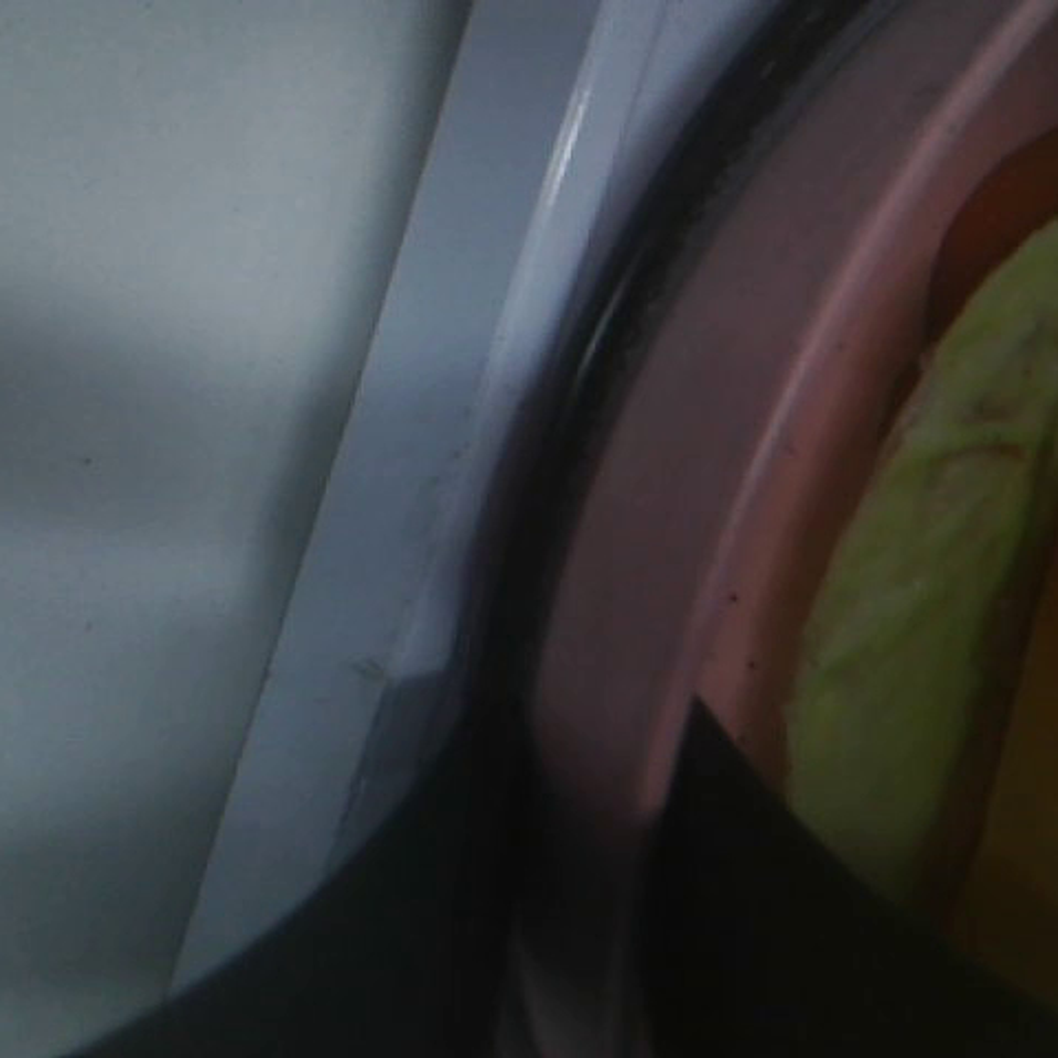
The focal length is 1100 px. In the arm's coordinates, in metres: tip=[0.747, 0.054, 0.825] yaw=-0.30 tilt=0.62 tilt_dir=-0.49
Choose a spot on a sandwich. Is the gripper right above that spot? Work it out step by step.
Sandwich: at (955, 598)
Where the gripper would land: (316, 522)
Error right in the picture ≈ 0.053 m
Error up in the picture ≈ 0.007 m, ignoring height (the point only appears below the landing spot because of the viewpoint)
Picture right, in the arm's axes = (cos(yaw), sin(yaw)) = (cos(-0.30), sin(-0.30)) = (0.955, -0.296)
Picture up, in the arm's axes = (-sin(yaw), cos(yaw)) = (0.296, 0.955)
Move = error right × picture right + error up × picture up = 0.053 × (0.955, -0.296) + 0.007 × (0.296, 0.955) = (0.053, -0.009) m
New position = tip + move = (0.747, 0.054) + (0.053, -0.009) = (0.800, 0.045) m
Distance to move = √(0.053² + (-0.009)²) = 0.054 m
Lined up (within 0.02 m)? 0.054 ≥ 0.02, so no
